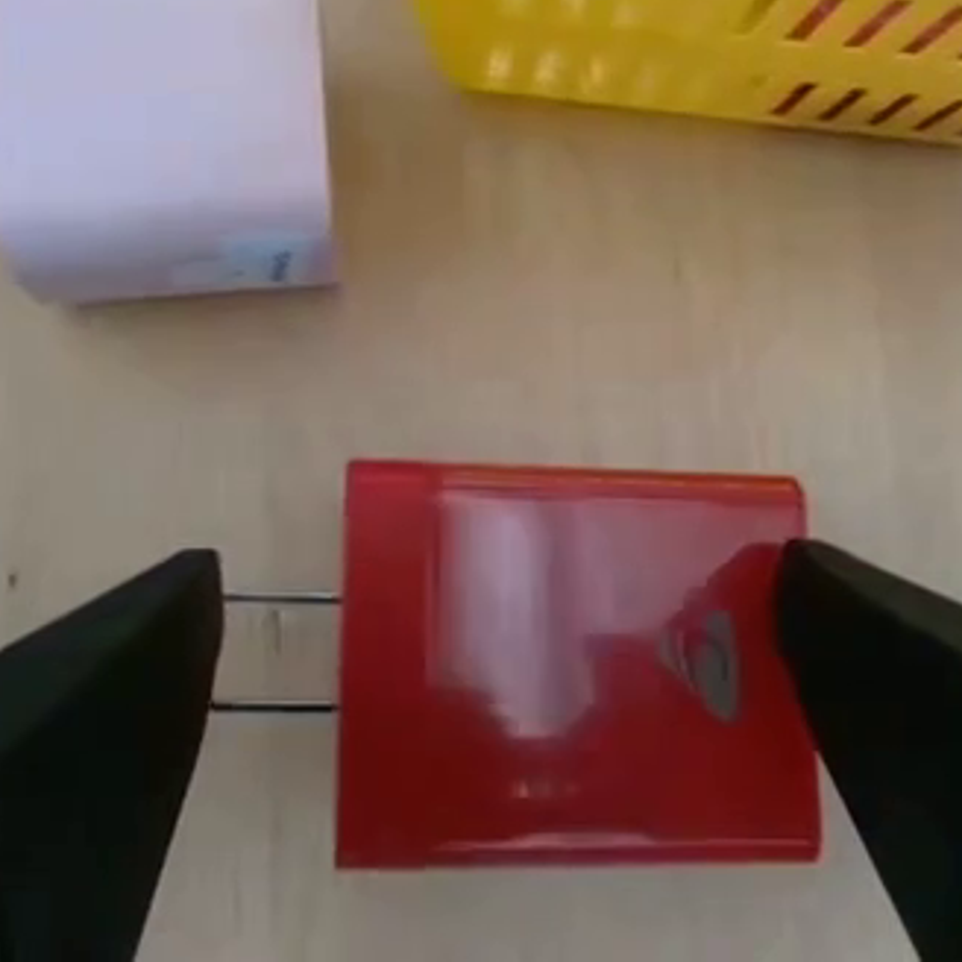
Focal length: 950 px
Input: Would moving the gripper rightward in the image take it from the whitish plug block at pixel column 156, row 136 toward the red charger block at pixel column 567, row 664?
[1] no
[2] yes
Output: 2
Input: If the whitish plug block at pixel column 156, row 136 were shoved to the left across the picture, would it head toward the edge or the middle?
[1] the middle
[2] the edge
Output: 2
